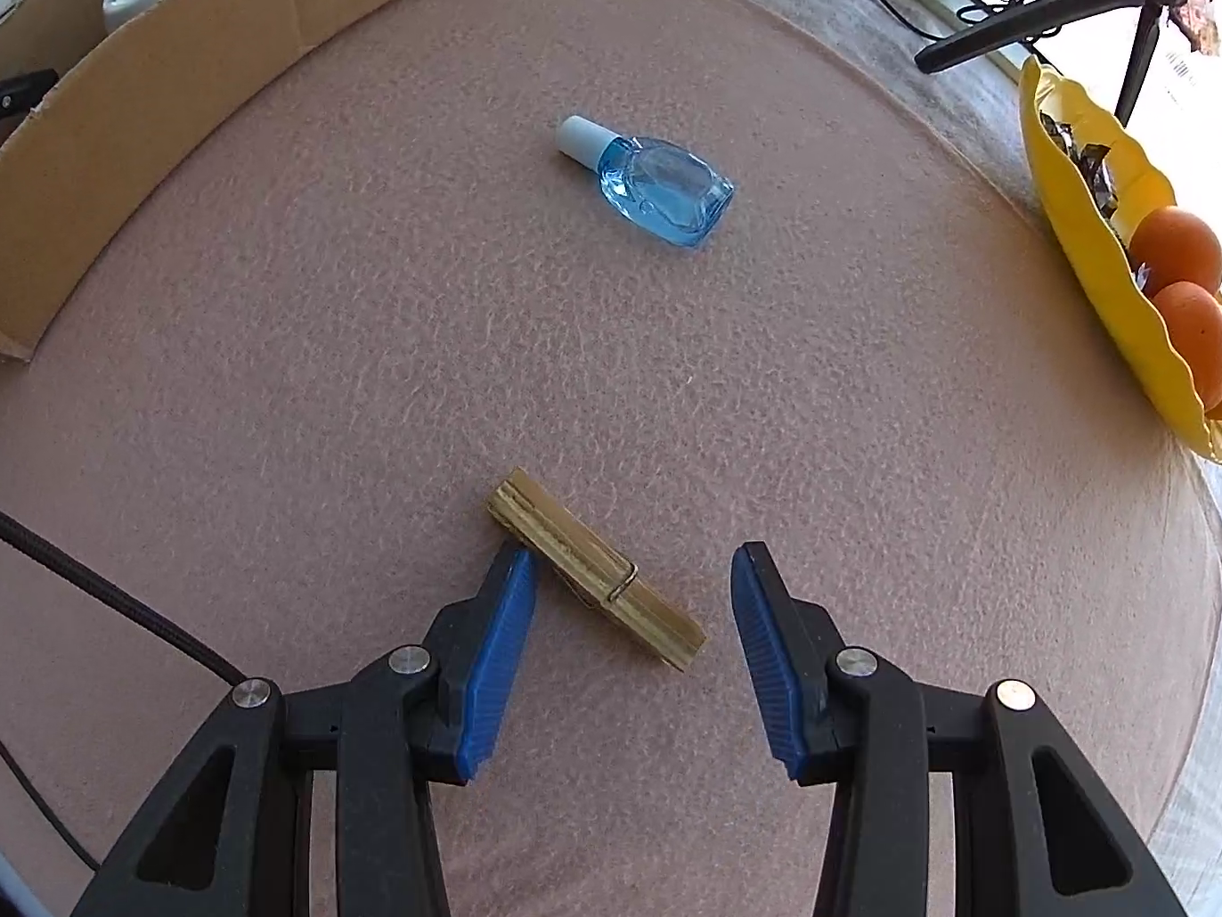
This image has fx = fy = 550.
### Give your best guess for how wide the wooden clothespin is. Report lengths in mm.
About 13 mm

### Ranking the wooden clothespin and the small blue bottle by distance from the camera, which comes out farther?
The small blue bottle

### How far is the small blue bottle located at <661, 187> located from the wooden clothespin located at <601, 577>, in mm?
About 105 mm

